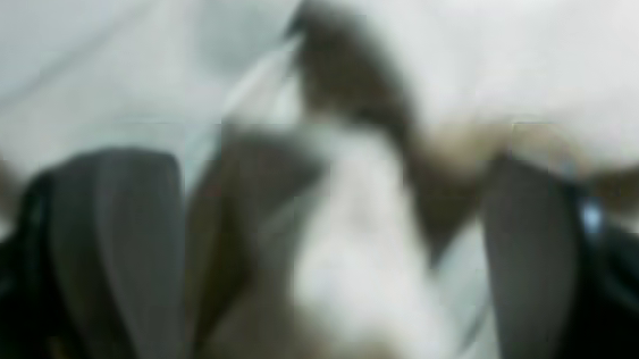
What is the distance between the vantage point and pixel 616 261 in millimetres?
77

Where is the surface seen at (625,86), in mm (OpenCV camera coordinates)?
(133, -40, 273)

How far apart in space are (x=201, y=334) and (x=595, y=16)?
21.7cm

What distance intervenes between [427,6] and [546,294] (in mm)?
201

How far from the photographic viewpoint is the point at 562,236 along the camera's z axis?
0.08m

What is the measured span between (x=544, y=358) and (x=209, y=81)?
0.607 feet

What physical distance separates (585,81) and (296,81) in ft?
0.41

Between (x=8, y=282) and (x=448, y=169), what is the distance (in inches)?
7.46

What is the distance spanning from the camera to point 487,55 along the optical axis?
0.27 m

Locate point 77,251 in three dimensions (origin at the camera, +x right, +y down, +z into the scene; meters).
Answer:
(-0.030, 0.009, 0.078)

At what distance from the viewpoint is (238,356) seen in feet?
0.68

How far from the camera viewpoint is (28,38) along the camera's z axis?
23.8 cm

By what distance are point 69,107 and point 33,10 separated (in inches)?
1.61

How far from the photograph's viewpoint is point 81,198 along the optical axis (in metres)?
0.08

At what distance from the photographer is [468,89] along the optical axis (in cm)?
25.6

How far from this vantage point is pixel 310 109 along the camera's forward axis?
244 mm

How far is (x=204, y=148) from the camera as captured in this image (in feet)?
0.76

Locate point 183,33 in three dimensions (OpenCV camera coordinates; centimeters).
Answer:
(-5.2, -5.5, 24.6)
